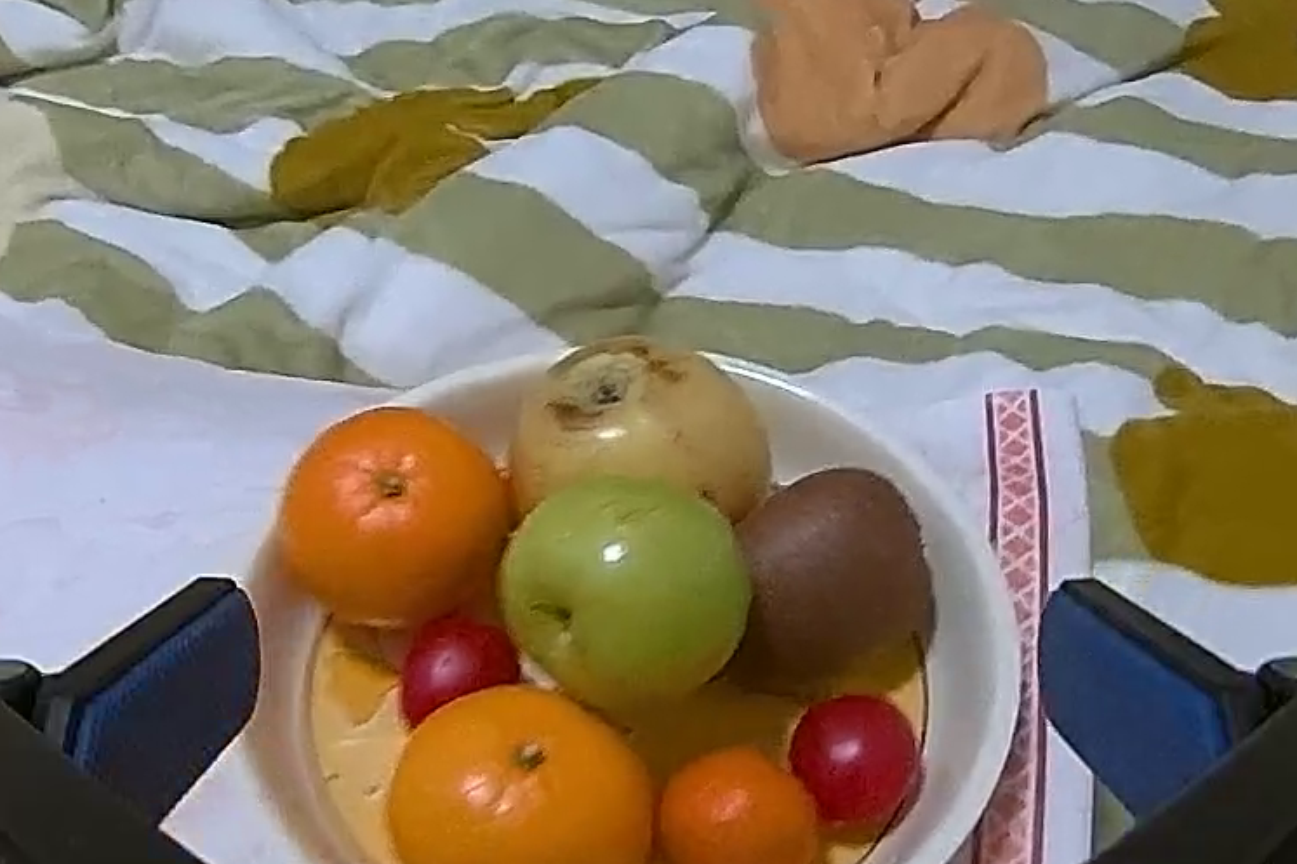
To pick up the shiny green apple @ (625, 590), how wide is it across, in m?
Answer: 0.055 meters
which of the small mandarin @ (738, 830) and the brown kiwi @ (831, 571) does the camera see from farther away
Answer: the brown kiwi
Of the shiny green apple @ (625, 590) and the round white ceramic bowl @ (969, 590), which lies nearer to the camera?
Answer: the shiny green apple
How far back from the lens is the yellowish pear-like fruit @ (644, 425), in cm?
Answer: 32.4 centimeters
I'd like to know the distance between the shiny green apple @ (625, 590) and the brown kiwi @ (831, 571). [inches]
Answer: 2.4 inches
